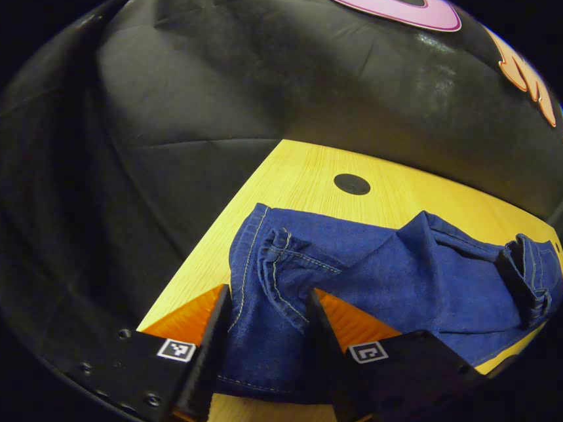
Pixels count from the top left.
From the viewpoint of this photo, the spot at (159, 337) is 6.2 cm away.
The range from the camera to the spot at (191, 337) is 7.3 cm.
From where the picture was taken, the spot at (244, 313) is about 12.4 cm away.
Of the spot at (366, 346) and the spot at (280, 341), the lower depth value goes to the spot at (366, 346).
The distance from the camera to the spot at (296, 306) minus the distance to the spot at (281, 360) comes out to 2.9 cm.
